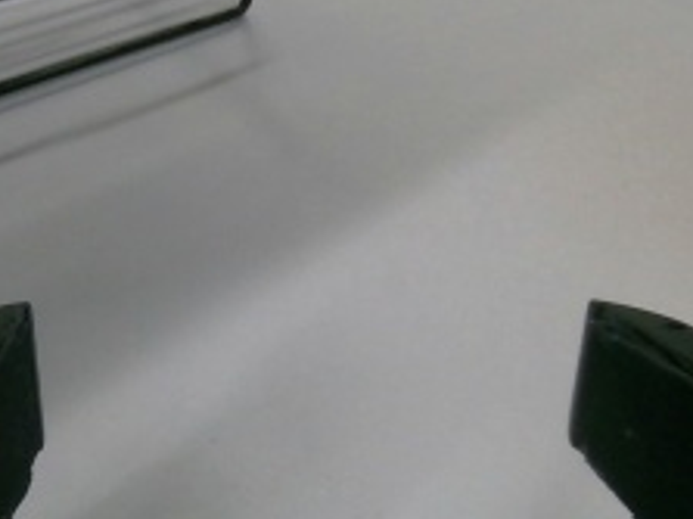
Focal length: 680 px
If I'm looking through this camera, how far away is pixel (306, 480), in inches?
About 5.8 inches.
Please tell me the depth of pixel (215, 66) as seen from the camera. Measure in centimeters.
About 23.4 centimeters.
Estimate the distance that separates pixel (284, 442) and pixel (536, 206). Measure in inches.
About 4.8 inches.
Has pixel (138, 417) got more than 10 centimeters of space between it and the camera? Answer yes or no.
Yes.
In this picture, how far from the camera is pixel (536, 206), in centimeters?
About 22.9 centimeters.
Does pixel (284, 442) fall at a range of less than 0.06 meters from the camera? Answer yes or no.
No.
